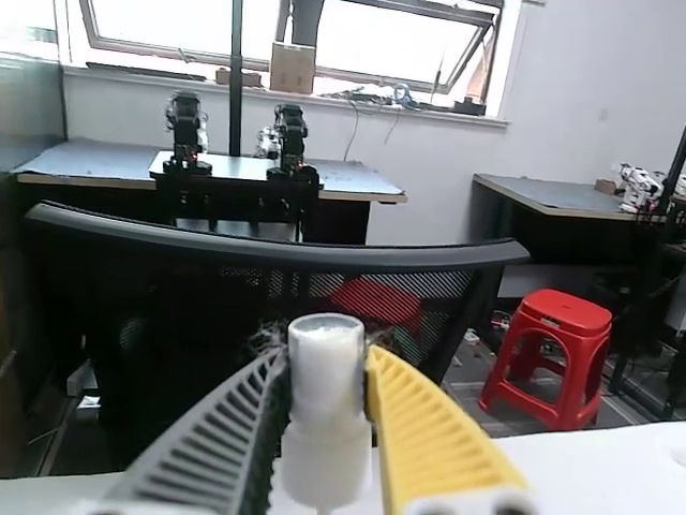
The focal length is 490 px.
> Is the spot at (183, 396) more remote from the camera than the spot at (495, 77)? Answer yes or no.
No.
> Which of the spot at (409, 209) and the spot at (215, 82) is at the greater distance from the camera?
spot at (409, 209)
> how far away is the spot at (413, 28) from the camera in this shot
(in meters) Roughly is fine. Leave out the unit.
1.8
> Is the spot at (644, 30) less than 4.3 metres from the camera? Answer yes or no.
Yes.
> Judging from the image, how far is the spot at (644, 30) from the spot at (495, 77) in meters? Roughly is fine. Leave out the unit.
0.6
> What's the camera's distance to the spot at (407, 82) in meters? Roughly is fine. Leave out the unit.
1.9
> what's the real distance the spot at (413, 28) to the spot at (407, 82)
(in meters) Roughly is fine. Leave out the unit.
0.2
